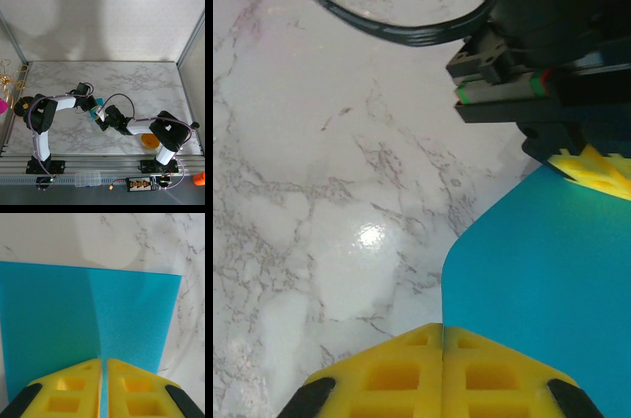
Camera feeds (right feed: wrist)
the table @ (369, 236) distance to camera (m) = 0.16
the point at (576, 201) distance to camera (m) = 0.15
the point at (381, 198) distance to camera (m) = 0.17
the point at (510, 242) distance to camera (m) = 0.15
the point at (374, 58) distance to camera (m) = 0.21
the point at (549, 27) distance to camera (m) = 0.08
